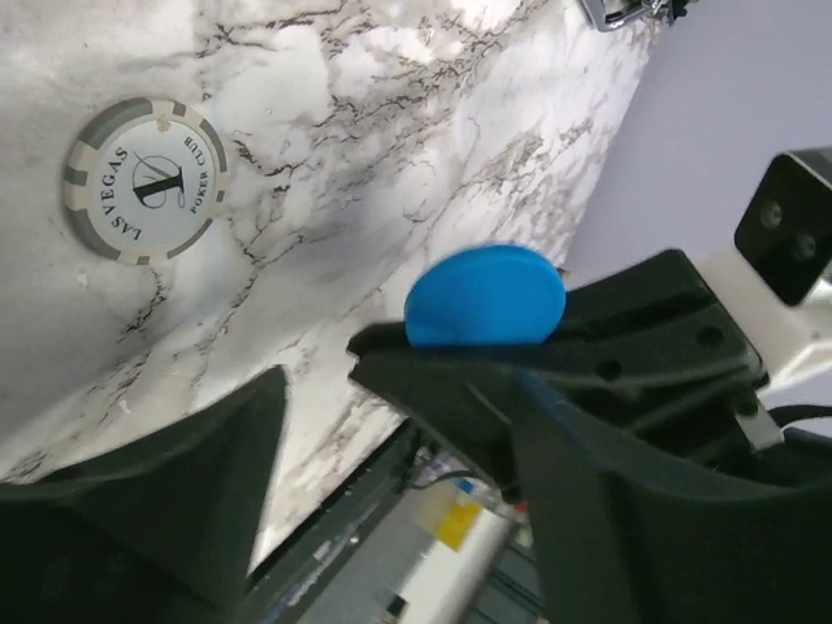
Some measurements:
Q1. left or right for the blue disc
A1. Right

Q2. Would moving the gripper 1 centimetre in its pointing direction leave it still before the blue disc? (Y/N)
A2. Y

